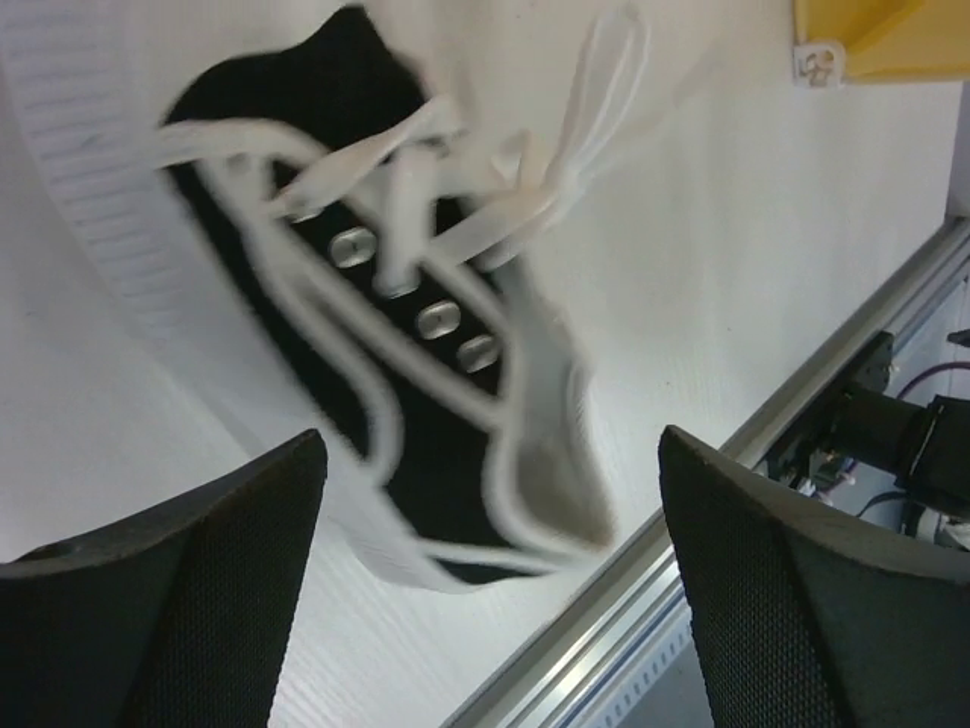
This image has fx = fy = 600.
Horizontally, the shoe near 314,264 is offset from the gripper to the left.
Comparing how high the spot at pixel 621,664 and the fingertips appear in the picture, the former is lower.
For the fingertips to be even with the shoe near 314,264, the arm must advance 4 centimeters.
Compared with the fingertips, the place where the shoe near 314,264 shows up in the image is higher.
